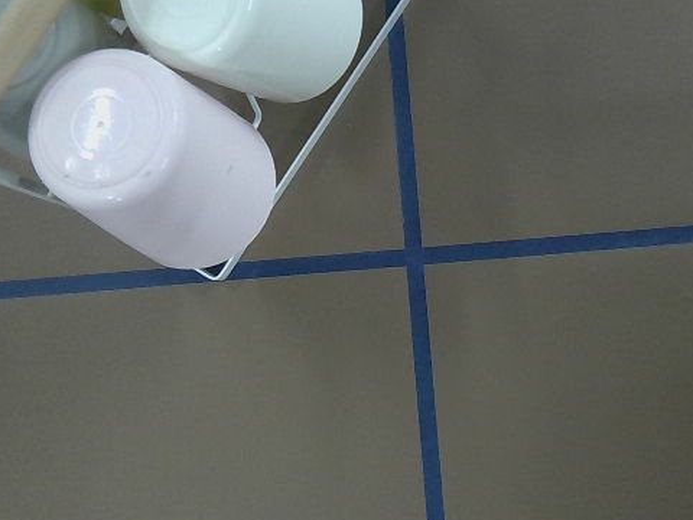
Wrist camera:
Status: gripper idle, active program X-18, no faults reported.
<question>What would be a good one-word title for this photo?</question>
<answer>Cups</answer>
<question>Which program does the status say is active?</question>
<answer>Program X-18</answer>
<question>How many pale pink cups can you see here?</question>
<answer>Just one</answer>
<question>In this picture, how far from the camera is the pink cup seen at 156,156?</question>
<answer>Close to 22.7 cm.</answer>
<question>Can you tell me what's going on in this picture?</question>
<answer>Pale pink and pale green cups lie in a white wire rack on a brownish-grey surface marked with crossing blue lines.</answer>
